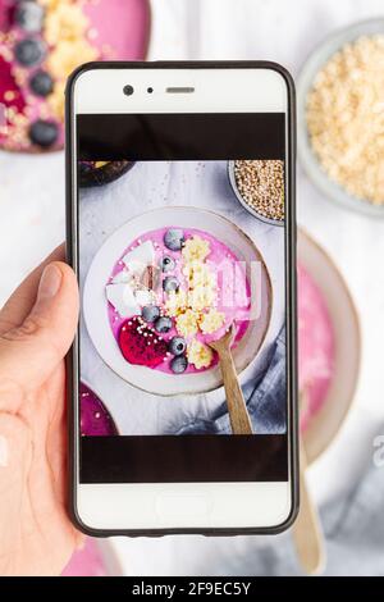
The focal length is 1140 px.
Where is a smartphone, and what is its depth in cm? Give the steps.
Position in the image: (182, 296)
Endpoints: (182, 65), (182, 530)
Apparent size = 530 - 65 = 465 px
True size ~ 15.0 cm
Depth = focal length * true size / apparent size = 1140 * 15.0 / 465 = 36.8 cm
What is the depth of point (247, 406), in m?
0.37
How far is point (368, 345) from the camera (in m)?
0.43
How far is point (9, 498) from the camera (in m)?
0.37
